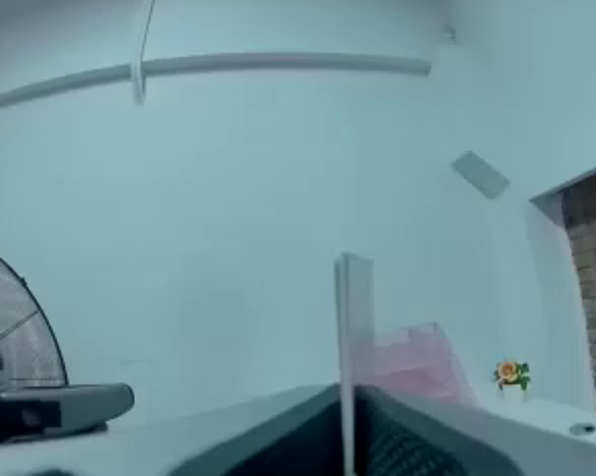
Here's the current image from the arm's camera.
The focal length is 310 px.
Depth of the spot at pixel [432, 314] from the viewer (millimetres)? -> 962 millimetres
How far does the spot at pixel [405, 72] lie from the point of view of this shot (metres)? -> 1.182 metres
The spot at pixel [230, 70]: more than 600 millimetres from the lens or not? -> Yes
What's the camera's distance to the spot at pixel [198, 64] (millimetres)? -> 1127 millimetres
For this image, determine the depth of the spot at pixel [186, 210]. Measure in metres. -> 1.026 metres
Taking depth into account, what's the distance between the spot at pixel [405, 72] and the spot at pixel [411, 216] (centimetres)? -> 67.0 centimetres
